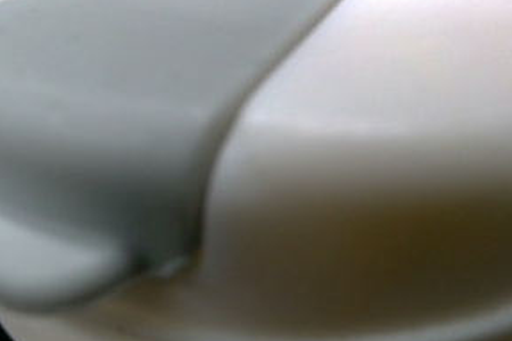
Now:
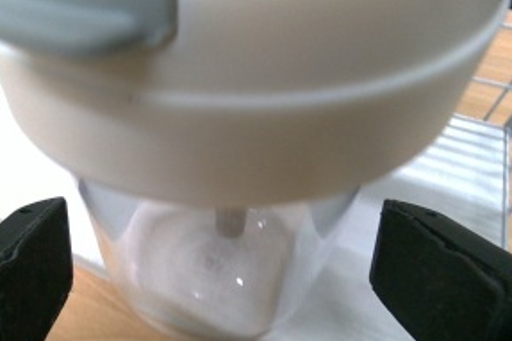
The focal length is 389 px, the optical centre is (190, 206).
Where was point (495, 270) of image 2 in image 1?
on the gripper
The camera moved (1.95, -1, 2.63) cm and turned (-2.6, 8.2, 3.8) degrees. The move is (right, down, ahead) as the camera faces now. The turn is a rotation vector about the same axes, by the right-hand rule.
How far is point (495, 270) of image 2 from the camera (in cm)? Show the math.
Same point in image 1: it moves with the camera, so can't triangulate
Estimated depth ~ 6.5 cm
